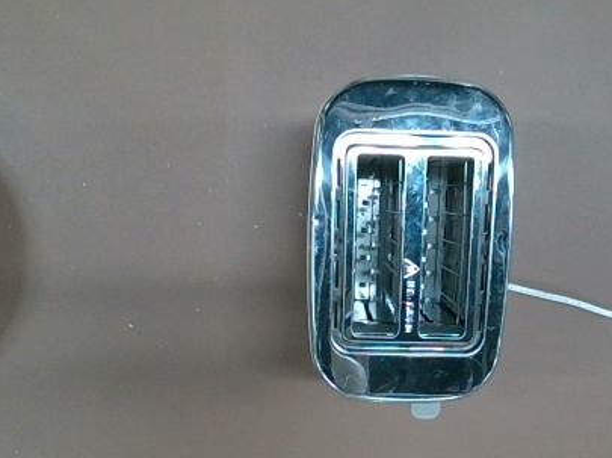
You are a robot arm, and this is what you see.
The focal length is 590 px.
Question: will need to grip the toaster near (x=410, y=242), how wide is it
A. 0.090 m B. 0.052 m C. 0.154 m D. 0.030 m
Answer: C

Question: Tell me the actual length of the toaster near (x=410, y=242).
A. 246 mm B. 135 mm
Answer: A

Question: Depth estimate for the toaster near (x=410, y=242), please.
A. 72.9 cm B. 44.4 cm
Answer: B

